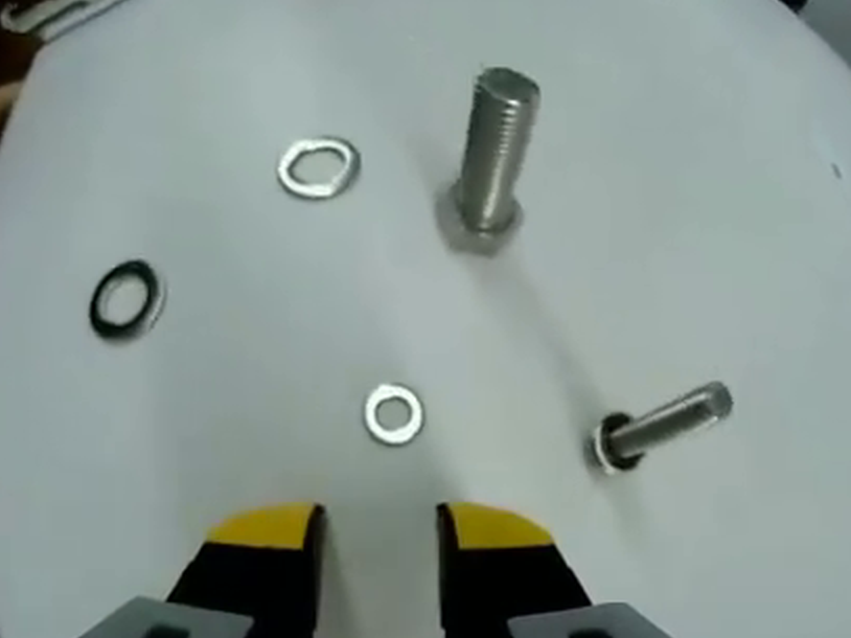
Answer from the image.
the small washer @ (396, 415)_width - 0.019 m.
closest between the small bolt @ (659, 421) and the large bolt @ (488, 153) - The small bolt.
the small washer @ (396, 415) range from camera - 0.138 m.
